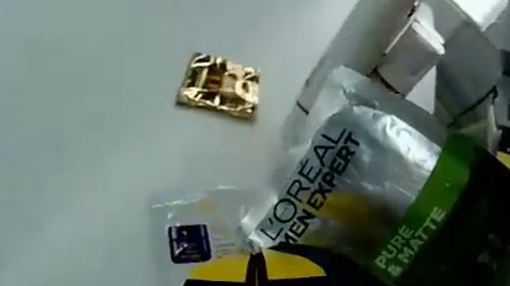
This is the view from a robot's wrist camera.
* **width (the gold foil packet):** 6.2 centimeters.
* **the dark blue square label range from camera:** 13.5 centimeters.
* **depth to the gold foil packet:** 20.8 centimeters.
